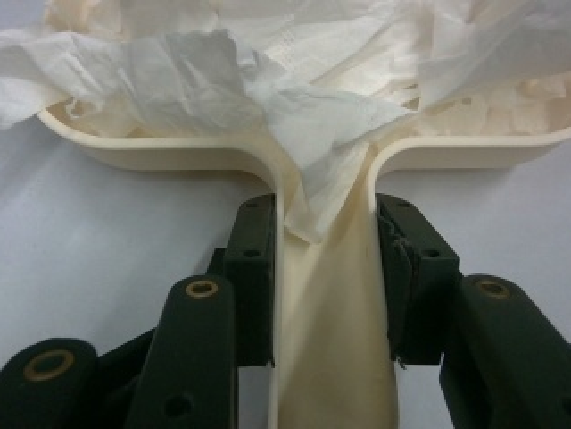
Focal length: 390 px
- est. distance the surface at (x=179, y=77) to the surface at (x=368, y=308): 71 mm
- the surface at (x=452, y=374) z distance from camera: 68 mm
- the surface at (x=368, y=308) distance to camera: 85 mm
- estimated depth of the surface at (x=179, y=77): 96 mm
